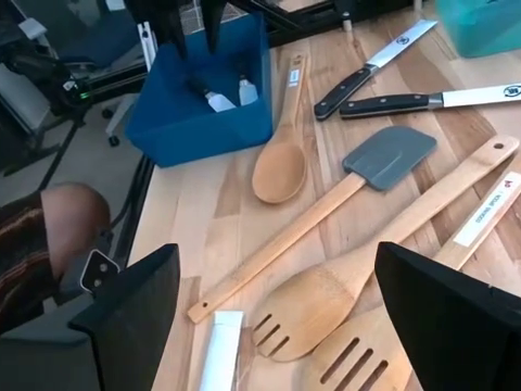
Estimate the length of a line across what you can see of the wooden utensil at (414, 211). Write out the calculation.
Physical span ≈ 30.4 cm
Opposite edges: (258, 350), (501, 135)
Span in pixels = √((501 - 258)² + (350 - 135)²) = 324 px
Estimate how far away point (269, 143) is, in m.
0.44
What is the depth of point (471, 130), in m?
0.36
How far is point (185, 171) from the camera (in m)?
0.47
